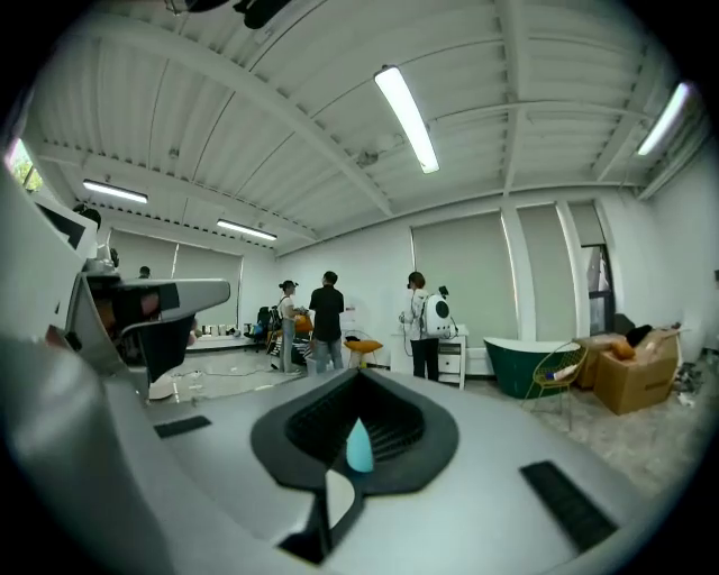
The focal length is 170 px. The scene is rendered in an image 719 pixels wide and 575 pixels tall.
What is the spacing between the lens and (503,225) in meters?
2.077

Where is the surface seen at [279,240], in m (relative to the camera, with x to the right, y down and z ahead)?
(-2.172, -1.198, 4.234)

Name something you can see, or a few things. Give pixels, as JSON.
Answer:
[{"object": "green bathtub", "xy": [521, 366]}]

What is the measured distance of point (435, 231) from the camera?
2.684 meters

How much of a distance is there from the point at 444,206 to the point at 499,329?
2151mm

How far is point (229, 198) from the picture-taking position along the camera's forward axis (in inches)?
84.27

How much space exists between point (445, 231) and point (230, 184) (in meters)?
3.430

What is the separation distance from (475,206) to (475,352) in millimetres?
2236

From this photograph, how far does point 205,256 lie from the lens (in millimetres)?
3333

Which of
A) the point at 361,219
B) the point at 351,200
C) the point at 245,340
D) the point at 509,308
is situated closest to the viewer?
the point at 509,308

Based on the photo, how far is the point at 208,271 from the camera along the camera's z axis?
339.5cm

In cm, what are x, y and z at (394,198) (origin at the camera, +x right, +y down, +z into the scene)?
(57.6, -143.9, 258.7)

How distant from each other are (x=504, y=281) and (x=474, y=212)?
3.803 feet

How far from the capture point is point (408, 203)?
2616mm

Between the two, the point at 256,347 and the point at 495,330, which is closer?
the point at 495,330

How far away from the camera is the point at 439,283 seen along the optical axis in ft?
8.455

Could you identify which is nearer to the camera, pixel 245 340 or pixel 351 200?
pixel 351 200

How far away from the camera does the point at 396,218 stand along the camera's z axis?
3006 millimetres
